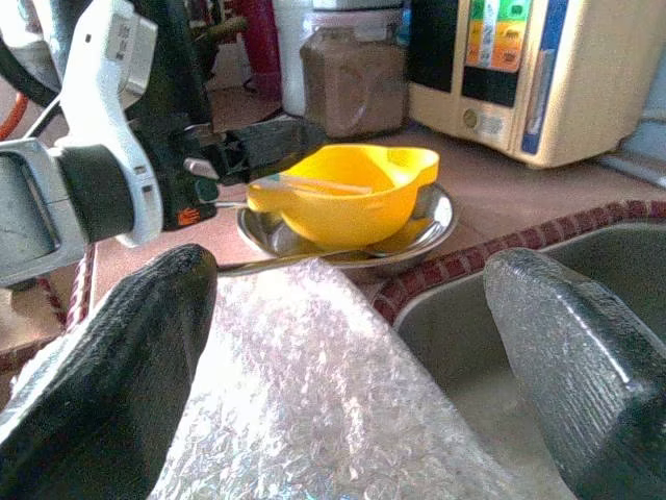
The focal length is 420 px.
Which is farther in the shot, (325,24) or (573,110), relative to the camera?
(325,24)

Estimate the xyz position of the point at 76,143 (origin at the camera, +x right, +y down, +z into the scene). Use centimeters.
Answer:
(-12.4, -4.8, 20.1)

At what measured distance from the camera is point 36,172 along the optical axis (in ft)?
0.552

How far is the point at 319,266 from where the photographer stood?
24.3cm

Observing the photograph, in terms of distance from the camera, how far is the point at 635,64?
0.366 meters

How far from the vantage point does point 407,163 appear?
325 mm

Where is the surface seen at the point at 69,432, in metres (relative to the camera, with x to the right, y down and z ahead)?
(-0.032, 0.024, 0.051)

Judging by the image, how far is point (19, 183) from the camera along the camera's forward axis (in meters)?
0.164

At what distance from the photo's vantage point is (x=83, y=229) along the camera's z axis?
0.602 ft

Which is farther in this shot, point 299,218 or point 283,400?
point 299,218

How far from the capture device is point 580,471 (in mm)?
66

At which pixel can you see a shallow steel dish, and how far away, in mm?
(421,224), 295 mm

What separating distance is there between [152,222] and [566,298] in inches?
7.16

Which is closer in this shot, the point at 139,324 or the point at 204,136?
the point at 139,324

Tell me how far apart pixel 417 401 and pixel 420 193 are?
0.579 ft

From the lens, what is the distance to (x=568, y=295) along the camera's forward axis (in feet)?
0.230

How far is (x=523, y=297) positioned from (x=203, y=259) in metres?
0.067

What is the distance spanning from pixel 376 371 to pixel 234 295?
0.093 metres
